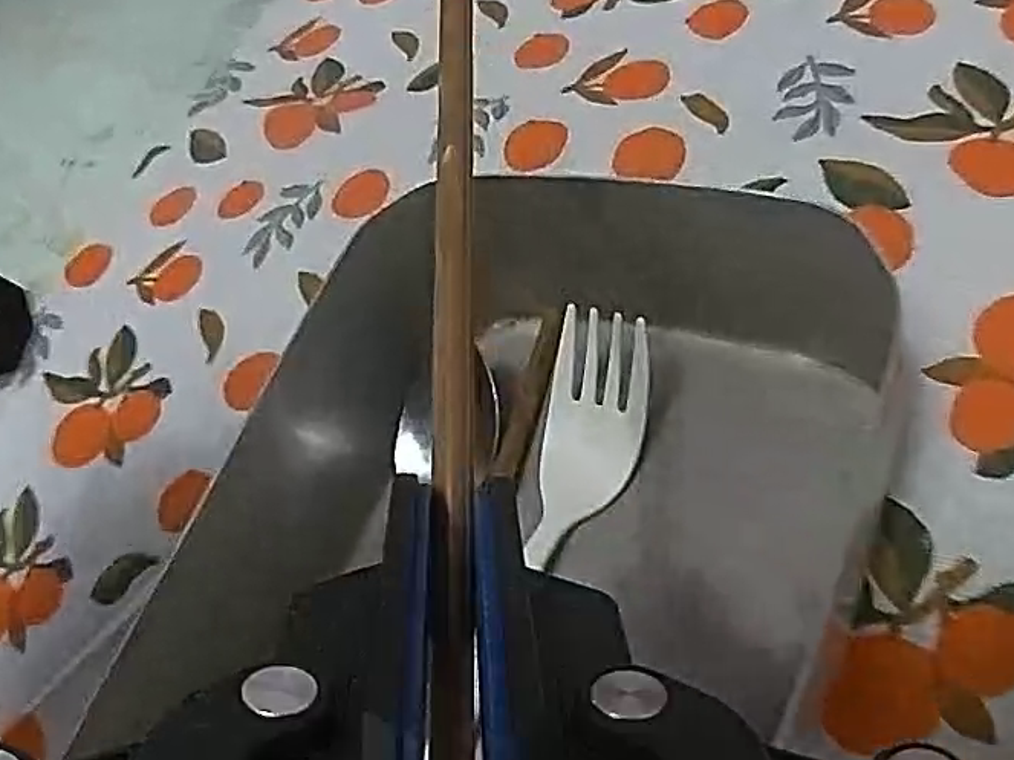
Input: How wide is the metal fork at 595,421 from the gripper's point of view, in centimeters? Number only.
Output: 2.4
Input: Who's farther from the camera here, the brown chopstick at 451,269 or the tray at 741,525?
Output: tray
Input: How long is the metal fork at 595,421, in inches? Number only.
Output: 1.9
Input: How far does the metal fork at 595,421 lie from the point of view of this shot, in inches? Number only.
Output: 8.3
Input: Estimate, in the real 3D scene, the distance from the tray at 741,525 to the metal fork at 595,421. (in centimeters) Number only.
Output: 4.1
